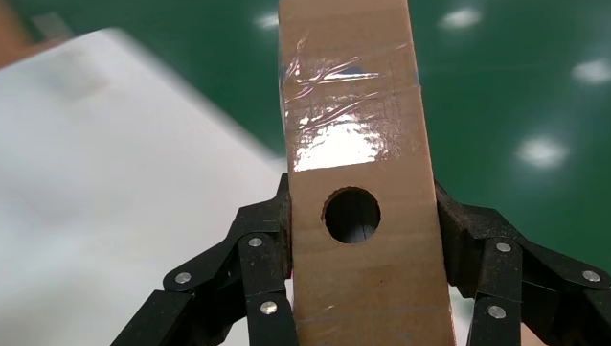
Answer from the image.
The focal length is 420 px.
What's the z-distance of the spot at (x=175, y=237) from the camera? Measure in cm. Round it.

The depth is 54 cm.

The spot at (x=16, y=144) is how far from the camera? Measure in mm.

629 mm from the camera.

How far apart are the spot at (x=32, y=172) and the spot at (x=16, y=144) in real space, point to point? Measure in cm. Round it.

That's roughly 6 cm.

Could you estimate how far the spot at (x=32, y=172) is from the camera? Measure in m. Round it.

Roughly 0.60 m.

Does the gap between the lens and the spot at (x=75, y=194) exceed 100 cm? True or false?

False.

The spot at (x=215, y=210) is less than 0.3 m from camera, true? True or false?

False.

